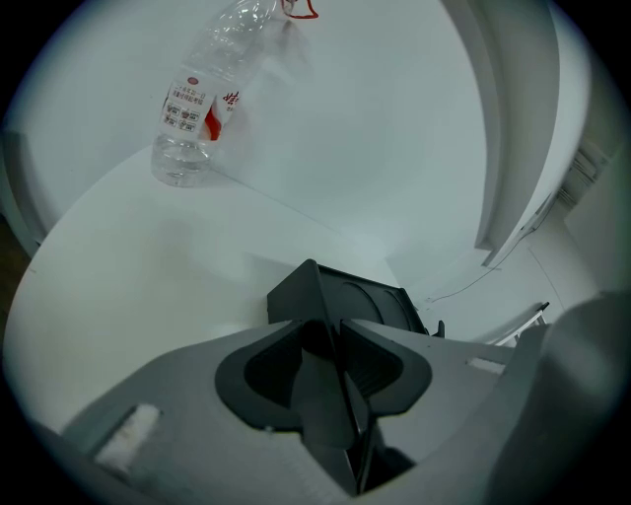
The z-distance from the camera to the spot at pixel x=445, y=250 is 714 mm.
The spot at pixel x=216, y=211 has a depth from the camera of 179 mm.
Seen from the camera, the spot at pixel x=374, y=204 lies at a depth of 365 mm.
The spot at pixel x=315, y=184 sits 293 mm from the camera.
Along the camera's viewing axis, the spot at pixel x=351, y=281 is 151 mm out.
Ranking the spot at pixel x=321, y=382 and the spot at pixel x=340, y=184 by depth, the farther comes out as the spot at pixel x=340, y=184.
